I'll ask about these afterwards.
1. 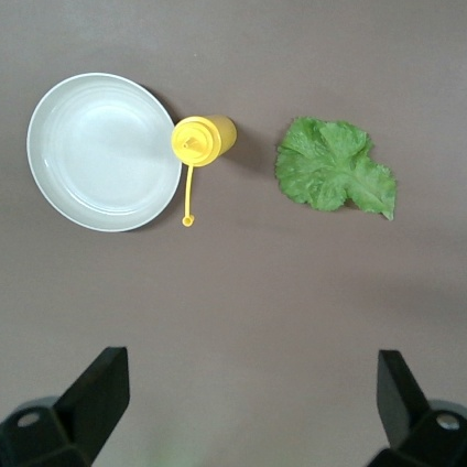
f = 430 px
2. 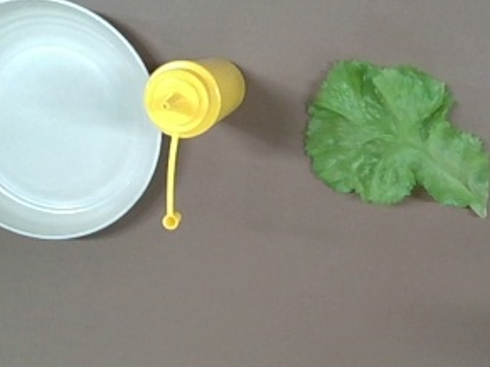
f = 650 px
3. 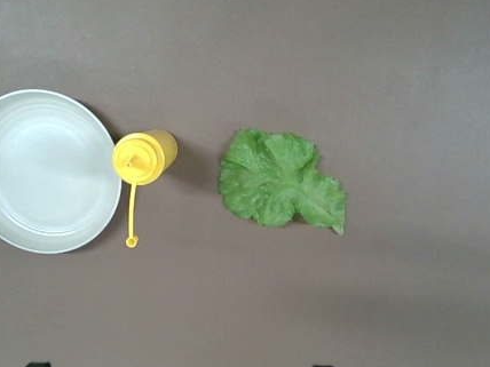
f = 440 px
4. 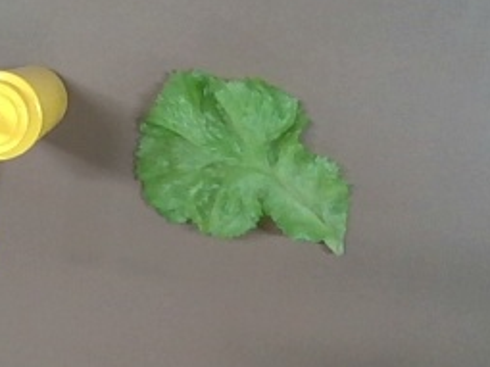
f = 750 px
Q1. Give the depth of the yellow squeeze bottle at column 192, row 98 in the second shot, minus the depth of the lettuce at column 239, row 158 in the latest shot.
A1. -5.3 inches

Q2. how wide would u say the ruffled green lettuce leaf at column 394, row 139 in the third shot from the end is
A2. 5.7 inches

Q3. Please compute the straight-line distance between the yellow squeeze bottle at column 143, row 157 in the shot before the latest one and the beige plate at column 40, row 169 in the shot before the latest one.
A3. 8.7 inches

